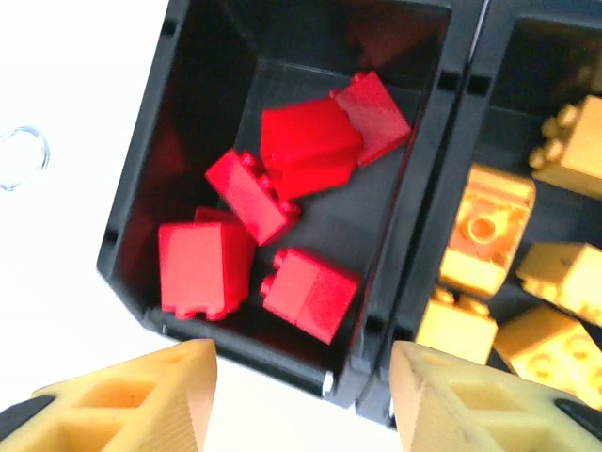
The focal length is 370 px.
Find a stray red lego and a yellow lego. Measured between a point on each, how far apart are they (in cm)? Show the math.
Stray red lego: pixel (310, 292), depth ~ 18.0 cm
Yellow lego: pixel (499, 200), depth ~ 17.3 cm
Gap in the image plane ~ 9.9 cm
Depth gap = 18.0 - 17.3 = 0.7 cm
Total distance = sqrt(gap in the image plane**2 + depth gap**2) = sqrt(9.9**2 + 0.7**2) = 9.9 cm
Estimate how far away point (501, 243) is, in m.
0.17
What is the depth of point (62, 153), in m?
0.25
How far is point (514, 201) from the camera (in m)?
0.17
